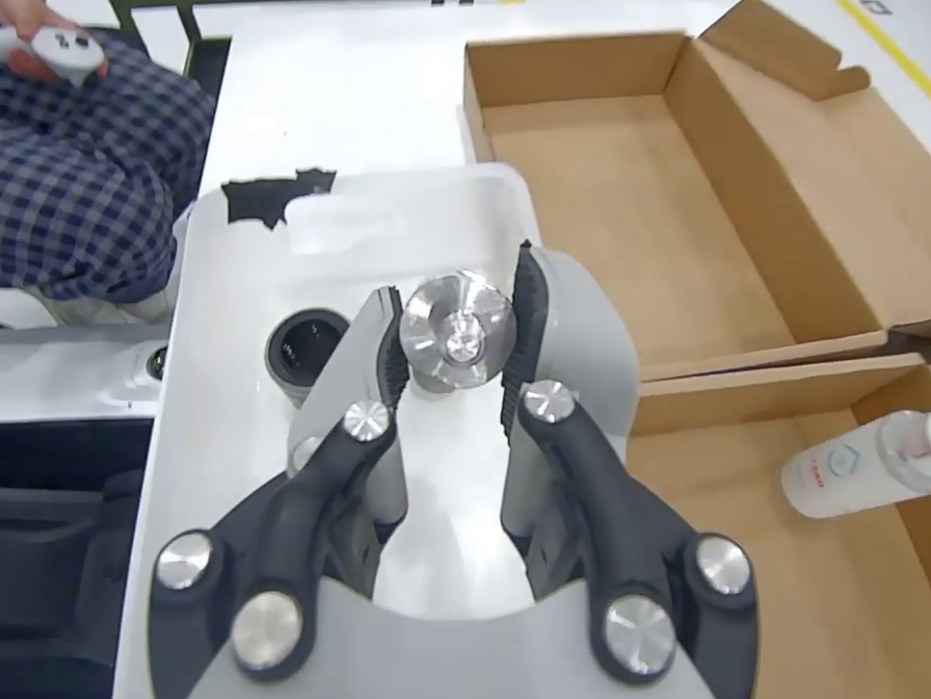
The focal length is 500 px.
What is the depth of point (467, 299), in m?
0.11
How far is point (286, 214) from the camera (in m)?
0.31
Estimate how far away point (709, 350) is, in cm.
35.4
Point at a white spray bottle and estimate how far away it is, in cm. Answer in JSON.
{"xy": [885, 461], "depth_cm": 22.5}
